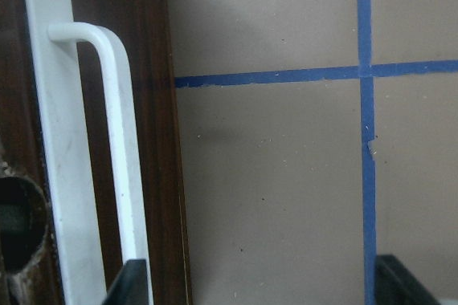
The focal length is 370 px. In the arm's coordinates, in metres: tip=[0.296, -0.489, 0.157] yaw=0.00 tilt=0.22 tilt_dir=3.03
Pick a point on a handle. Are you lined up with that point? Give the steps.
Handle: at (55, 32)
Going straight down, the gripper lands at: (288, 182)
Error right in the picture ≈ -0.085 m
Error up in the picture ≈ 0.101 m
Picture right, in the arm's axes = (cos(yaw), sin(yaw)) = (cos(0.00), sin(0.00)) = (1.000, 0.000)
Picture up, in the arm's axes = (-sin(yaw), cos(yaw)) = (0.000, 1.000)
Move = error right × picture right + error up × picture up = -0.085 × (1.000, 0.000) + 0.101 × (0.000, 1.000) = (-0.085, 0.101) m
Target = tip + move = (0.296, -0.489) + (-0.085, 0.101) = (0.211, -0.388) m
Distance to move = √((-0.085)² + 0.101²) = 0.132 m
Lined up (within 0.02 m)? 0.132 ≥ 0.02, so no
